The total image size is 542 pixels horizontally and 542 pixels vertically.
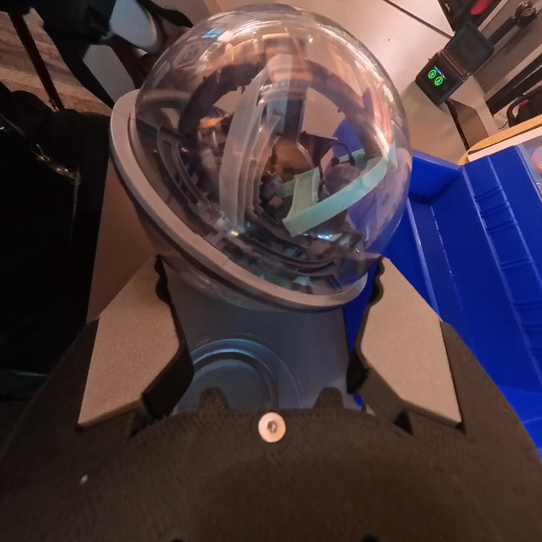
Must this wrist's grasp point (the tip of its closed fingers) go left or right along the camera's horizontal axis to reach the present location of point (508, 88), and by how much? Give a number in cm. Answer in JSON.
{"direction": "right", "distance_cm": 63.9}

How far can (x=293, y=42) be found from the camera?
0.088 metres

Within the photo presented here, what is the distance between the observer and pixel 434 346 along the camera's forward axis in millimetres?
73

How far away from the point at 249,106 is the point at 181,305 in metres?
0.149

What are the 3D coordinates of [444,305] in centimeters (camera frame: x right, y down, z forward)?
(22.1, 4.4, 28.9)

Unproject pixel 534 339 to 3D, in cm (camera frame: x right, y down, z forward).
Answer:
(27.3, 7.1, 23.6)

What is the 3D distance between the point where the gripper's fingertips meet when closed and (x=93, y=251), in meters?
0.292

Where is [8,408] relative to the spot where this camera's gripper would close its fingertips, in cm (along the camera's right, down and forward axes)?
(-21.1, 12.5, 3.0)

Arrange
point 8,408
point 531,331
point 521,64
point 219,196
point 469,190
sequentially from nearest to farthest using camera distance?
point 219,196, point 8,408, point 531,331, point 469,190, point 521,64

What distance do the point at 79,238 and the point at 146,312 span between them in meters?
0.316

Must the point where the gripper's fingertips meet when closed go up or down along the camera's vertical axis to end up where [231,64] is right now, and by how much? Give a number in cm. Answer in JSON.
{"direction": "up", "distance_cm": 6.3}

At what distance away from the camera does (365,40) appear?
0.440 m

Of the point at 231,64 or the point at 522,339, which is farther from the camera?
the point at 522,339

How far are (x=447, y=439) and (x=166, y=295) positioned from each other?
4.03 inches

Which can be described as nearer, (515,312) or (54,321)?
(515,312)

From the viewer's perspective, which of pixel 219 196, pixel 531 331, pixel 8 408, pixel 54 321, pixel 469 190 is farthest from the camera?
pixel 469 190

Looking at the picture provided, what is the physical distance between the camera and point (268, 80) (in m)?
0.082

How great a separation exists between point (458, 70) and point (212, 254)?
61.5 cm

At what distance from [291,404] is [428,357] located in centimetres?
14.9

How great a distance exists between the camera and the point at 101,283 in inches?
6.65

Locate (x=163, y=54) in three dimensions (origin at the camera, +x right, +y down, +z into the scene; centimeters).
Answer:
(-4.3, -8.6, 9.0)

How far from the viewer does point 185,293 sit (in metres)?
0.187

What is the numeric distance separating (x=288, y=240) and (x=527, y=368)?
32.4cm

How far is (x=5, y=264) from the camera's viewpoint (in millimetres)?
238

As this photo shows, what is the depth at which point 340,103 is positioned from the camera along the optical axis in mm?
89

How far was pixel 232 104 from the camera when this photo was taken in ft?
0.274

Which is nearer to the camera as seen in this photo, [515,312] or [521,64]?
[515,312]
